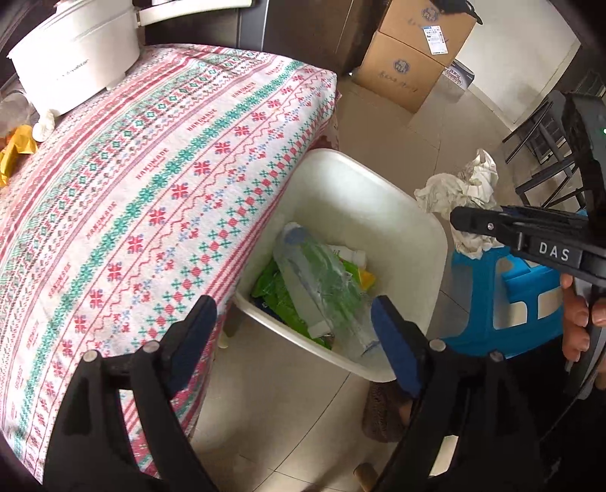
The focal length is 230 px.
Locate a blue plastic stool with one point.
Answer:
[522, 302]

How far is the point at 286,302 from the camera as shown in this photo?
36.0 centimetres

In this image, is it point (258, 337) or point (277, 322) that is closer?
point (277, 322)

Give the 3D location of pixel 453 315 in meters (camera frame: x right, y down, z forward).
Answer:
(0.444, 0.215, 0.507)

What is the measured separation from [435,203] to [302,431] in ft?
1.551

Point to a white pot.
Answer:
[76, 49]

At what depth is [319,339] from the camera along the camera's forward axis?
337 mm

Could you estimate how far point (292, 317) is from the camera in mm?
355

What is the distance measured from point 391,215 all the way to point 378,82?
0.854 meters

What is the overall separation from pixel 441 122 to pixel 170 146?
1255 millimetres

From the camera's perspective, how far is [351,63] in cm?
79.6

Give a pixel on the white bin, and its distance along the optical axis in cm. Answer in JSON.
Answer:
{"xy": [435, 242], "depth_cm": 26.8}

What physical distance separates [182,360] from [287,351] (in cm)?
39.1

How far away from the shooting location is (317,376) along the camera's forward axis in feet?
1.335

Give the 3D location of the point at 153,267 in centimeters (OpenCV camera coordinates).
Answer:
(-10.1, 2.1, 14.6)

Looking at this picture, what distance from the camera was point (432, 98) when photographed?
102.5cm

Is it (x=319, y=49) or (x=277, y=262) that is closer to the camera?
(x=277, y=262)

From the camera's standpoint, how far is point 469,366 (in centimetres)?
5.3

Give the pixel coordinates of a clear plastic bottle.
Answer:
[318,287]

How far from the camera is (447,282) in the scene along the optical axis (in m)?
0.543

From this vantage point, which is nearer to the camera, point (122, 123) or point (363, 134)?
point (122, 123)
